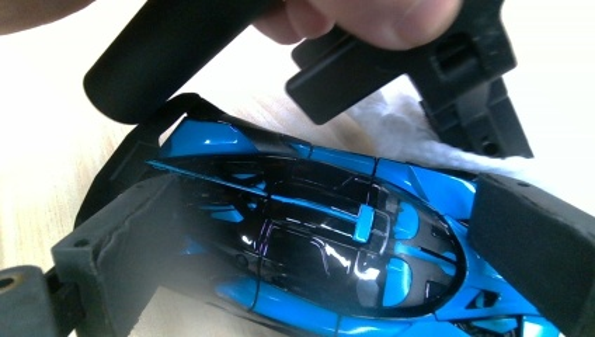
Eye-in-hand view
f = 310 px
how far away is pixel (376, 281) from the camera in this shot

roughly 8.5 centimetres

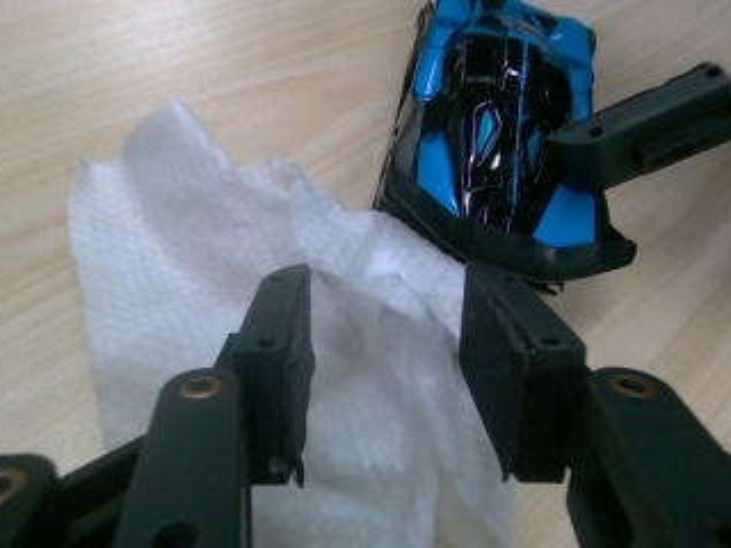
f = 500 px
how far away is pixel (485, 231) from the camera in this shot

roughly 12.7 centimetres

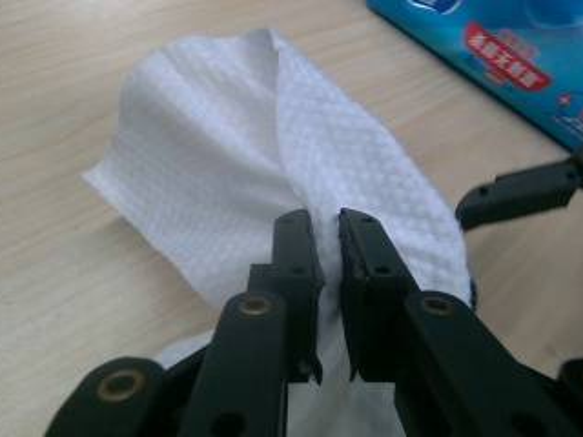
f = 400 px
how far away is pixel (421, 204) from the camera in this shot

roughly 9.7 centimetres

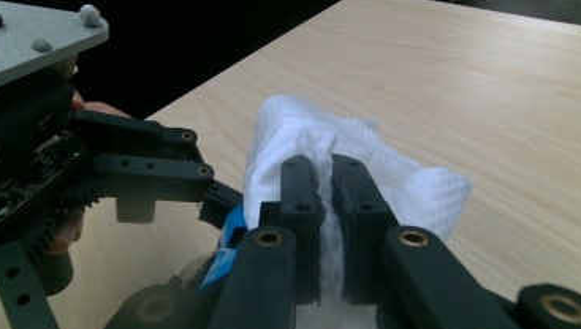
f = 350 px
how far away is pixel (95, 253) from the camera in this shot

roughly 30.8 centimetres

